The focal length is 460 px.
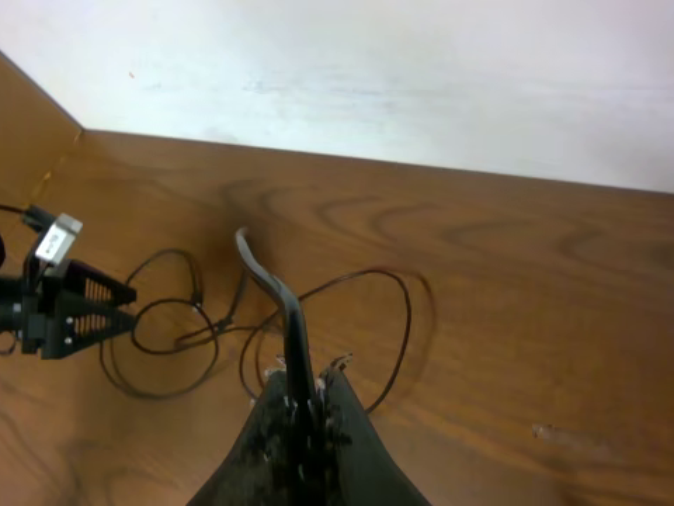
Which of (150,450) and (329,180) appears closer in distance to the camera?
(150,450)

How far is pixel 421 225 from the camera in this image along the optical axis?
0.64 meters

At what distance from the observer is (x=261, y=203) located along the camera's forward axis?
0.76m

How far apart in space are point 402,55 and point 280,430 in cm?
50.5

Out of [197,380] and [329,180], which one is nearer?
[197,380]

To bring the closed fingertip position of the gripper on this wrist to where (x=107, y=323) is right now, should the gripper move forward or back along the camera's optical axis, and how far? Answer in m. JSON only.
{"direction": "forward", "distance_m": 0.351}

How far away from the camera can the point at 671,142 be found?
49.2cm

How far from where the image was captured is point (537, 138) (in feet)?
1.81

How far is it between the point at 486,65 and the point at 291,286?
37.2 cm

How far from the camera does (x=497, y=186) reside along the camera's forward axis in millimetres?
627

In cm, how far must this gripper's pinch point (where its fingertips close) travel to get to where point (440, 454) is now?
45.5

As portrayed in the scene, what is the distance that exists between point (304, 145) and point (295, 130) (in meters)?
0.04

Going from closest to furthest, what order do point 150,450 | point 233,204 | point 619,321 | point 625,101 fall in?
point 625,101
point 619,321
point 150,450
point 233,204

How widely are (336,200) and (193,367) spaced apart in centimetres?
32.7

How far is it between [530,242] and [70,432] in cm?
70.8

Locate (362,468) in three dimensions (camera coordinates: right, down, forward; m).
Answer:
(0.003, 0.029, 0.062)

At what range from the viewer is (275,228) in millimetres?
719

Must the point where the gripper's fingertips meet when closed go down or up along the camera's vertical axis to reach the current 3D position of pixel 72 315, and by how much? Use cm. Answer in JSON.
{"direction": "down", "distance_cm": 2.6}

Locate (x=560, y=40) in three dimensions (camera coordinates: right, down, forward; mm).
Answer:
(206, -197, 433)

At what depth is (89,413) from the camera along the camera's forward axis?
0.67 metres

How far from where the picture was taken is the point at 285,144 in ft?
2.51

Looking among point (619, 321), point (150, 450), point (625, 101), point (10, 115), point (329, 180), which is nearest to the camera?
point (625, 101)

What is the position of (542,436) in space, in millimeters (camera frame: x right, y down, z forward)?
(206, 185, 474)

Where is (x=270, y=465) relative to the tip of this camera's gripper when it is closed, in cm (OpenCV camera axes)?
(-0.3, -0.2, -2.6)

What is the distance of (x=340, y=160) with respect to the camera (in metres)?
0.74

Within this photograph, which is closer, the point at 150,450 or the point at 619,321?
the point at 619,321

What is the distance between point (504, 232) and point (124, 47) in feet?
2.04
